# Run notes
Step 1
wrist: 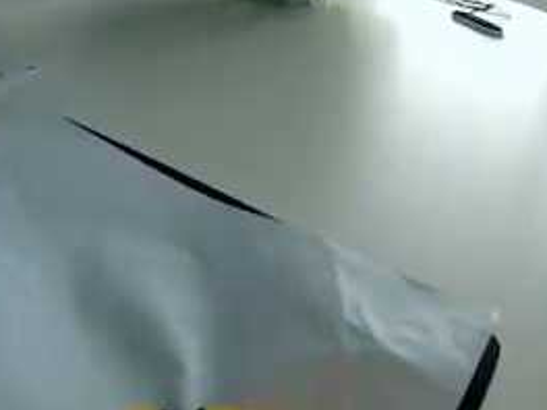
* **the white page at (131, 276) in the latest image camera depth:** 16.1 centimeters.
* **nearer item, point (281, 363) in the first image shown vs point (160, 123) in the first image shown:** Point (281, 363) in the first image shown.
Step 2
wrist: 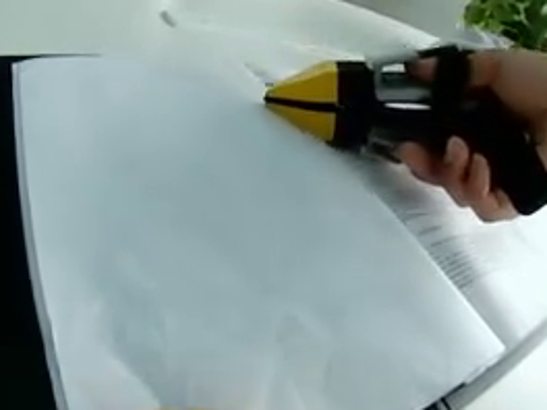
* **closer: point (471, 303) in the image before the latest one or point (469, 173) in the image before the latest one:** Point (471, 303) in the image before the latest one.
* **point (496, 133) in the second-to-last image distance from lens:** 31.8 centimeters.
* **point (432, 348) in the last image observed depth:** 17.7 centimeters.
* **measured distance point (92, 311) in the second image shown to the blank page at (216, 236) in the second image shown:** 6.6 centimeters.
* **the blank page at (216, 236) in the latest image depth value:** 18.7 centimeters.
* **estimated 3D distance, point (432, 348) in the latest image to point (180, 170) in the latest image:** 14.8 centimeters.
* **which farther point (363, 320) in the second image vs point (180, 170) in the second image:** Point (180, 170) in the second image.
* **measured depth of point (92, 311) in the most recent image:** 13.6 centimeters.
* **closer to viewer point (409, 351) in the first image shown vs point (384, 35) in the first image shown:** Point (409, 351) in the first image shown.
